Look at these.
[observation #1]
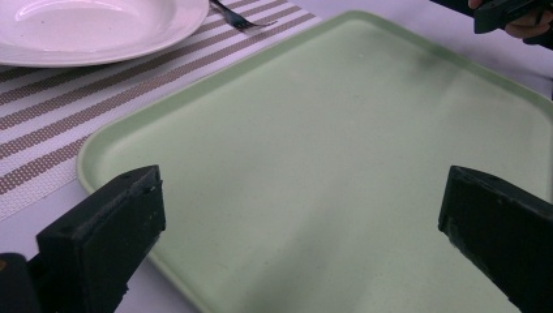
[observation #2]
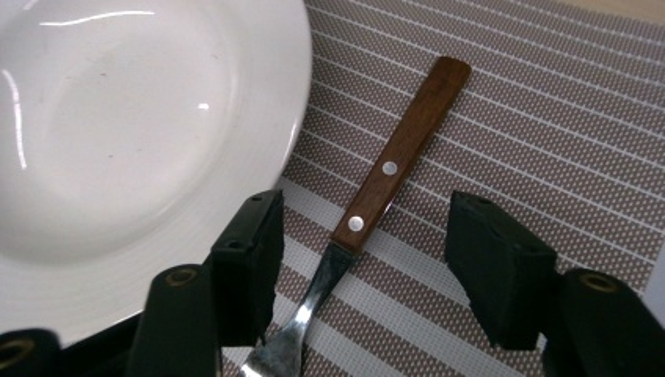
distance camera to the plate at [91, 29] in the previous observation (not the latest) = 9.6 inches
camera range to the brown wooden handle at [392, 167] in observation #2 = 5.7 inches
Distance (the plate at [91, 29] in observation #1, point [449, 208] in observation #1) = 11.6 inches
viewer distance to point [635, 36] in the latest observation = 6.1 inches
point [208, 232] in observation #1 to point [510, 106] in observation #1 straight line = 13.4 inches
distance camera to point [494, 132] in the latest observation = 6.0 inches
